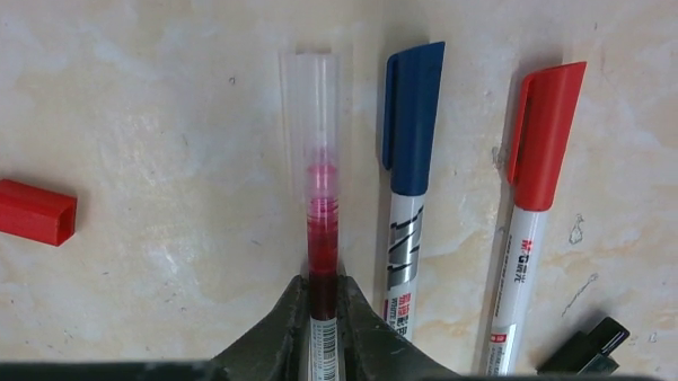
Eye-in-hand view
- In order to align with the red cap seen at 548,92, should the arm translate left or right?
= right
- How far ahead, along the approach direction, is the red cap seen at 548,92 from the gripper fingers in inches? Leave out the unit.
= 0.9
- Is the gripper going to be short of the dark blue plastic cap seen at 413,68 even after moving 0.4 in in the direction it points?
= Yes
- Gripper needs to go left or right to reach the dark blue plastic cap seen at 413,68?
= right
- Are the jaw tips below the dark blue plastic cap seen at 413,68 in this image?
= Yes
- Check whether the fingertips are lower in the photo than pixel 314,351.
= No
